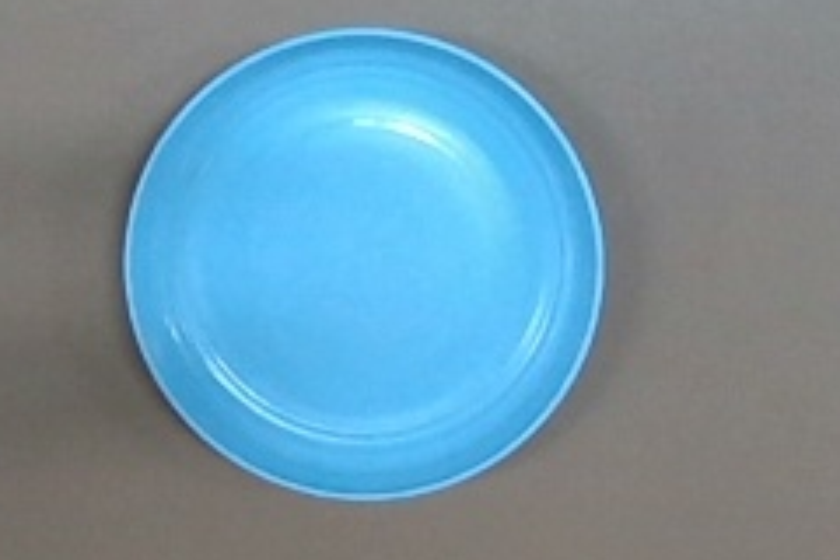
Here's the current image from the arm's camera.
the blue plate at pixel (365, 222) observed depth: 57.5 centimetres
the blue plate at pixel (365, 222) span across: 19.8 centimetres
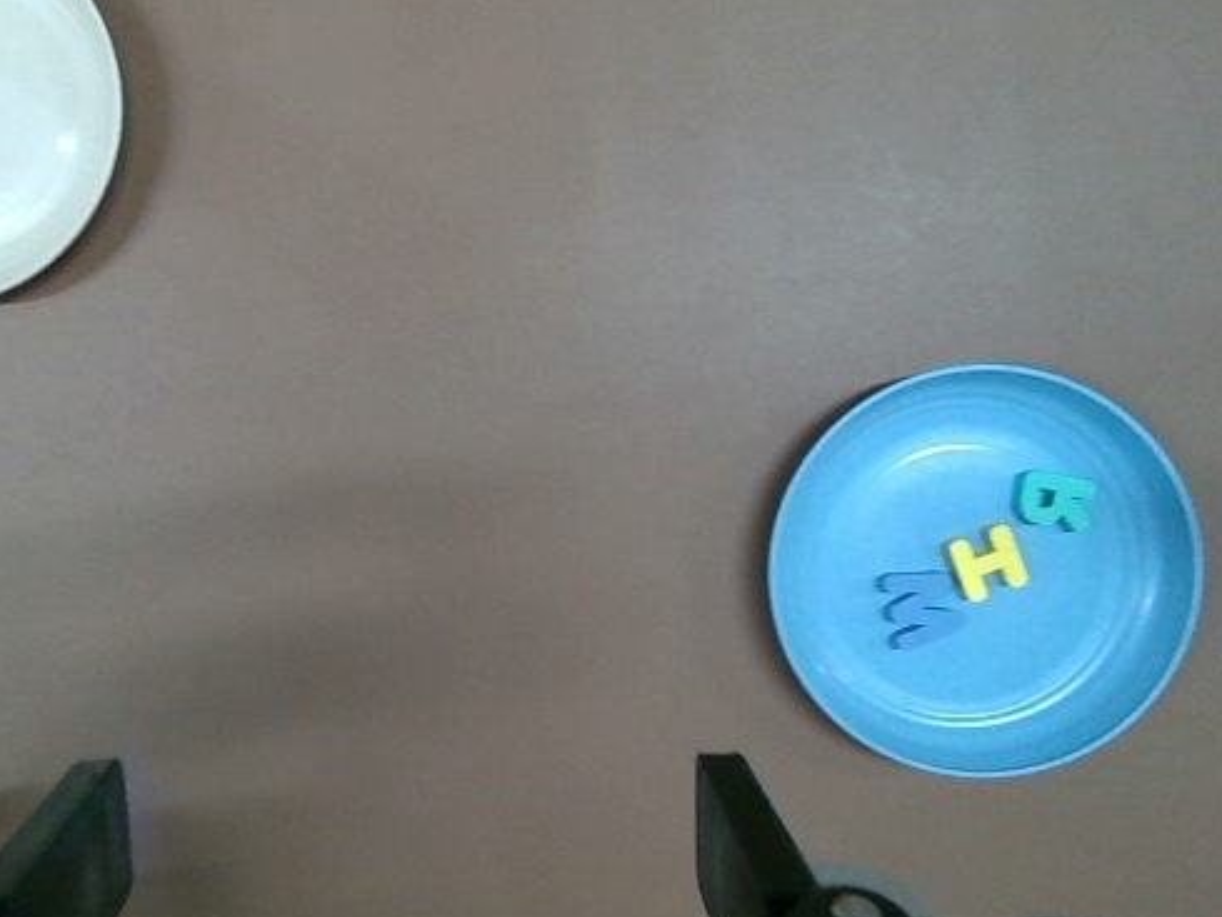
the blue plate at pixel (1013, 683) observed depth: 47.3 centimetres
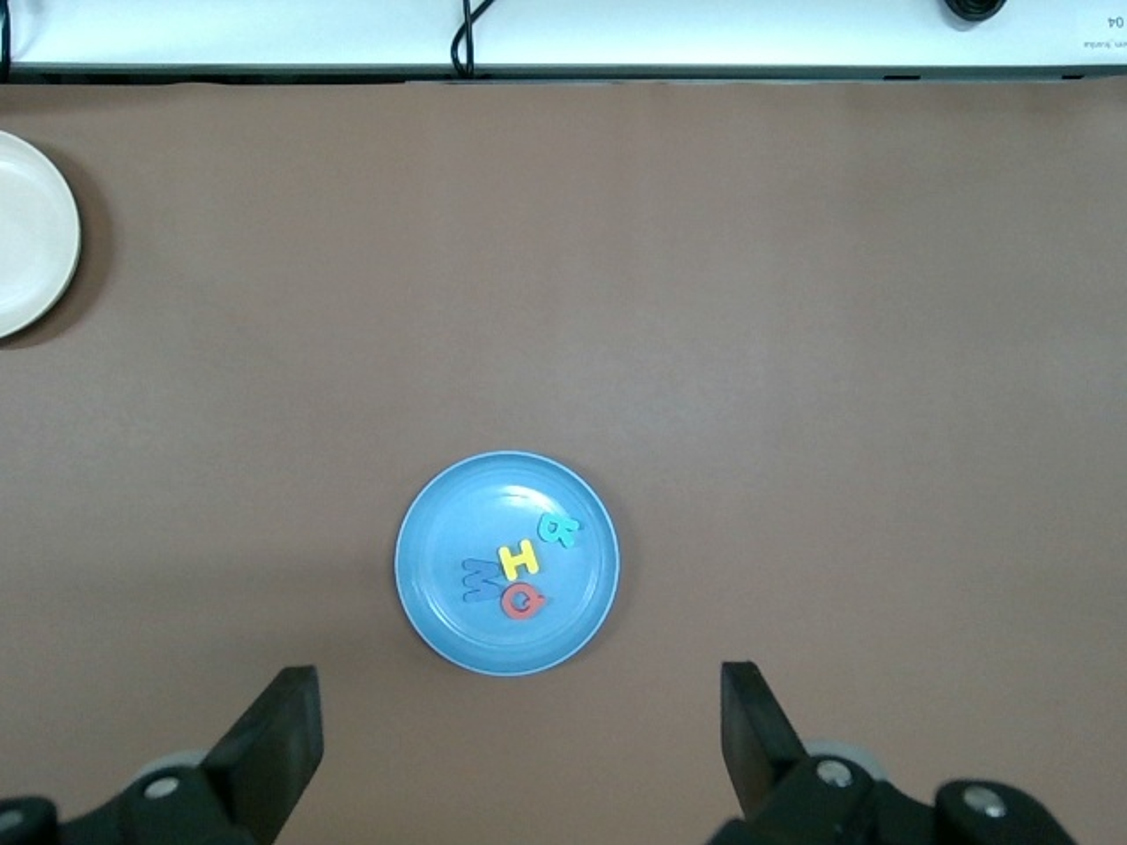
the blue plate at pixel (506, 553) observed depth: 61.7 centimetres
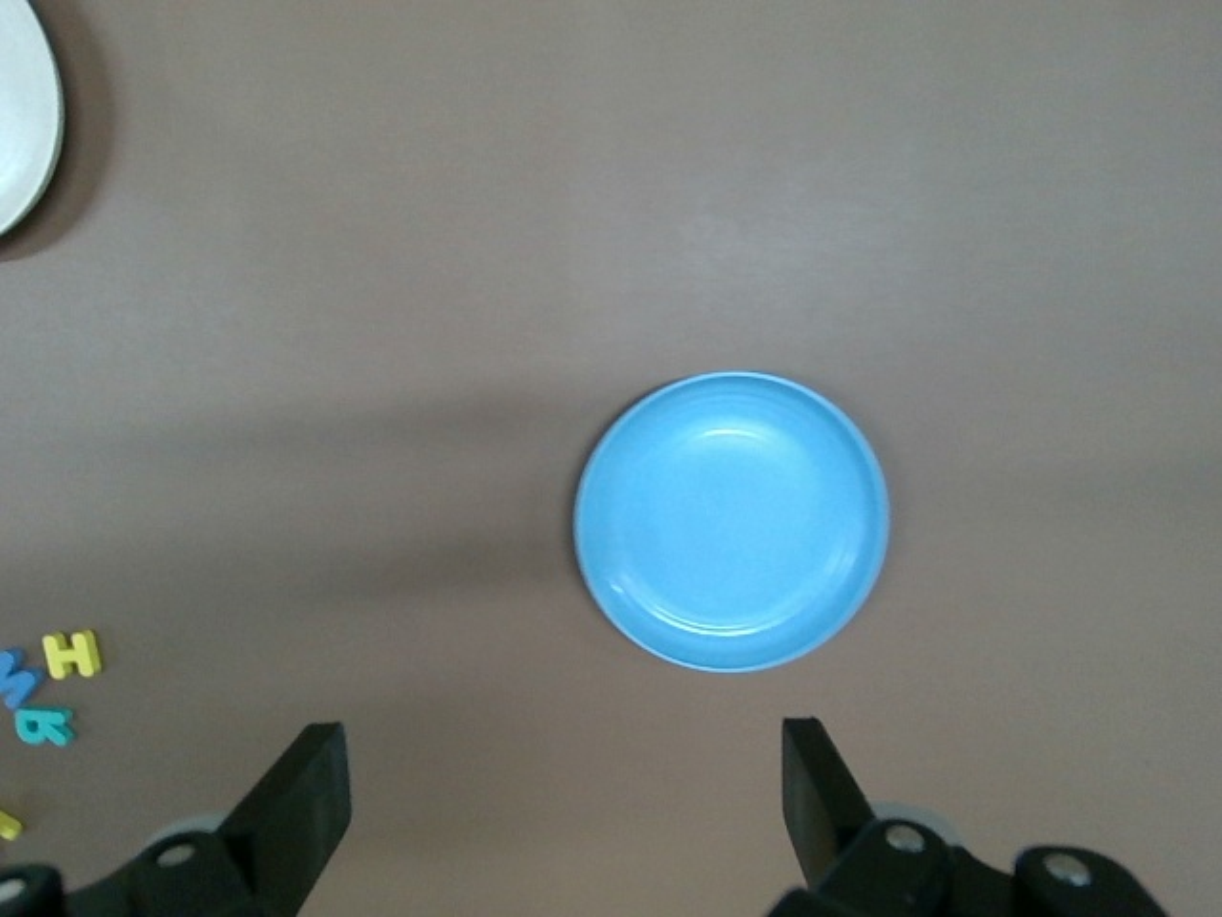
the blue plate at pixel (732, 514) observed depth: 48.8 centimetres
